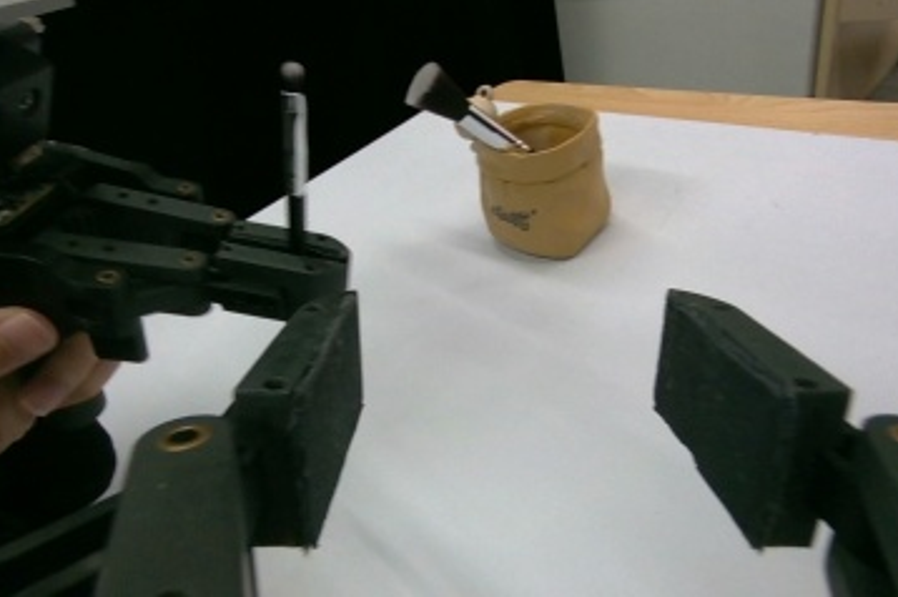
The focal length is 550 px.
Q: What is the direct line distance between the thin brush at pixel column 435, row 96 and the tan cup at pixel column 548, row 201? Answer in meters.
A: 0.089 m
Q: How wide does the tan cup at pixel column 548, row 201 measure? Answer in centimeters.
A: 7.6 cm
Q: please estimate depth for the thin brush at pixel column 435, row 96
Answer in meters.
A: 0.292 m
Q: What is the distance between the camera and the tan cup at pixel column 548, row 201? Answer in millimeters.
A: 324 mm
